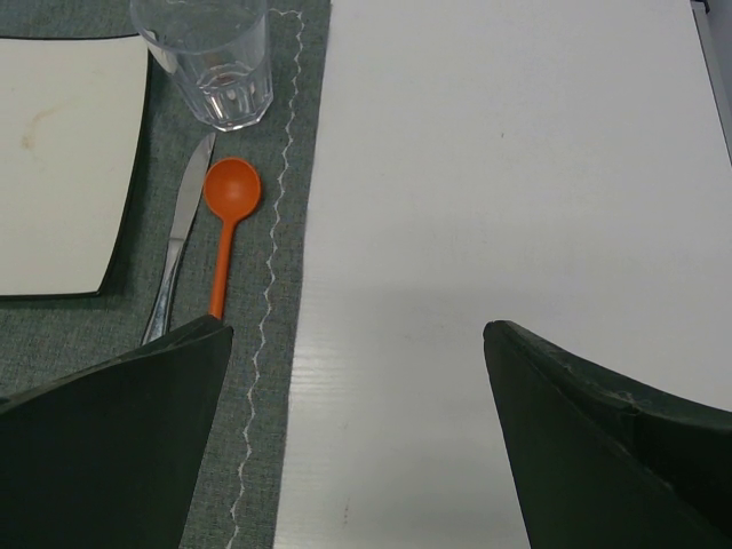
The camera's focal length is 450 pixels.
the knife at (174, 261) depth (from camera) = 0.311 m
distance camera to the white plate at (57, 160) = 0.325 m
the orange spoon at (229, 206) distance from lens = 0.319 m
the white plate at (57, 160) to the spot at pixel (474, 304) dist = 0.319 m
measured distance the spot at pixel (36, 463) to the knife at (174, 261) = 0.267 m
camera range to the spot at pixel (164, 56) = 0.275 m
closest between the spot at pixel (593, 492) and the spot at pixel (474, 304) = the spot at pixel (593, 492)
